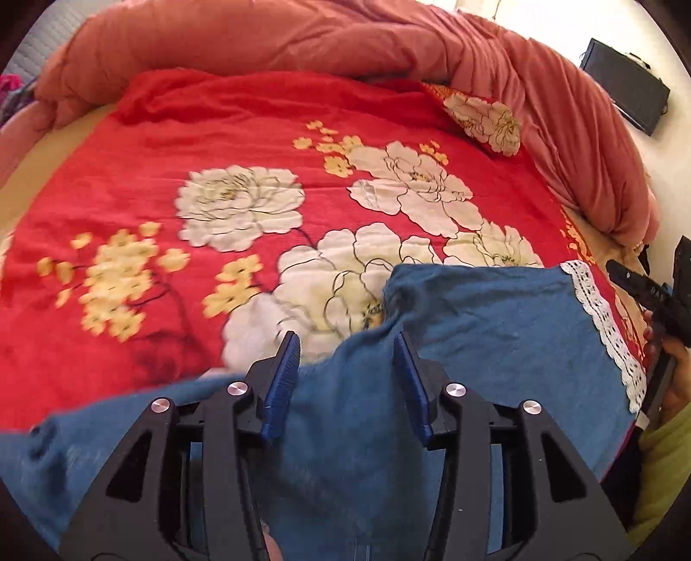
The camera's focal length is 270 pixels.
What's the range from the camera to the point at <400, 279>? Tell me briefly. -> The point at <400, 279> sits 0.160 m from the camera.
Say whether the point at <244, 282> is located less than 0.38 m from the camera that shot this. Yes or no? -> yes
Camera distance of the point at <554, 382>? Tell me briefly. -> The camera is separated from the point at <554, 382> by 0.134 m.
